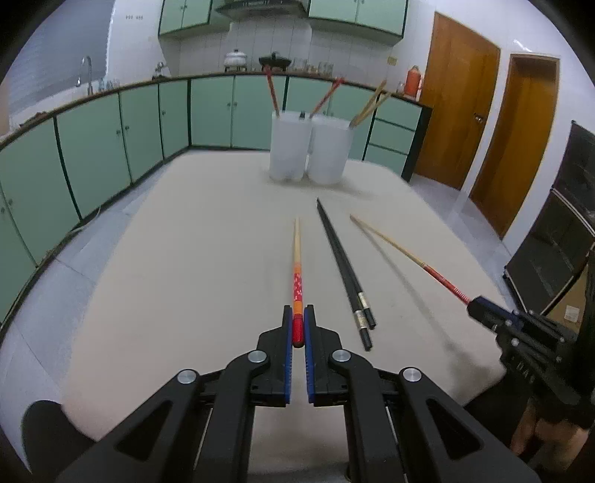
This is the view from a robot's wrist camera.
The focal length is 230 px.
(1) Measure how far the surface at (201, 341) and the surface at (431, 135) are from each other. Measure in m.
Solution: Around 2.666 m
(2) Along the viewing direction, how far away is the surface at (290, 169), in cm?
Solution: Around 40.2 cm
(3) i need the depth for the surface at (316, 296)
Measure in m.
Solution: Around 0.229 m
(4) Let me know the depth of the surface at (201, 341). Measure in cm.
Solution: Around 17.5 cm
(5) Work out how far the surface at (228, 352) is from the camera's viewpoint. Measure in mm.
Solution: Around 173 mm
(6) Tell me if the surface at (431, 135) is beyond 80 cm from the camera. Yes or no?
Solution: Yes
